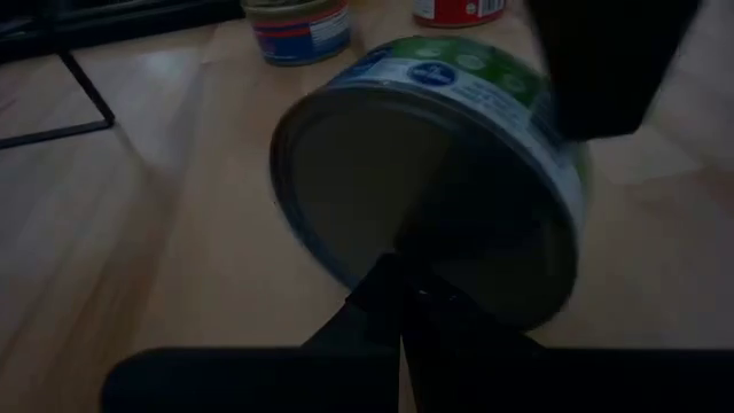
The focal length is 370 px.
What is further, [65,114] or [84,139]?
[65,114]

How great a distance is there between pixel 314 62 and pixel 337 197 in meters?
0.23

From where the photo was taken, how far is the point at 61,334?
14.2 cm

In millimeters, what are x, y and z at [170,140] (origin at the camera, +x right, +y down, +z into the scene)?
(-128, -45, 239)

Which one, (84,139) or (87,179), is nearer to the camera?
(87,179)

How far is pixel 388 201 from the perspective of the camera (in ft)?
0.30

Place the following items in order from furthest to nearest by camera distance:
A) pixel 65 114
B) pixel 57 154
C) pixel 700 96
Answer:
pixel 65 114, pixel 57 154, pixel 700 96

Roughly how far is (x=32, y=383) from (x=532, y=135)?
0.581ft

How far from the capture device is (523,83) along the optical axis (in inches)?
3.15

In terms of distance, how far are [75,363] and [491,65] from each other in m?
0.17

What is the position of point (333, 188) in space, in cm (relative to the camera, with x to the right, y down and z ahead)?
(-1.0, -0.6, 9.9)

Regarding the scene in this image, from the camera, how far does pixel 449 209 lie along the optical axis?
0.276ft

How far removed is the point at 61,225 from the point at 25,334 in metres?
0.07

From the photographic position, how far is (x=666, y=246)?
0.14m

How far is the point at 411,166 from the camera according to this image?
3.22 inches

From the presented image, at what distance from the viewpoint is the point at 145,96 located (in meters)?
0.29

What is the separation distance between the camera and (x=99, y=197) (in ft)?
0.67

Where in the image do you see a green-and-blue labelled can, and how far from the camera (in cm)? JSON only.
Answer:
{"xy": [436, 182], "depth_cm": 8.1}
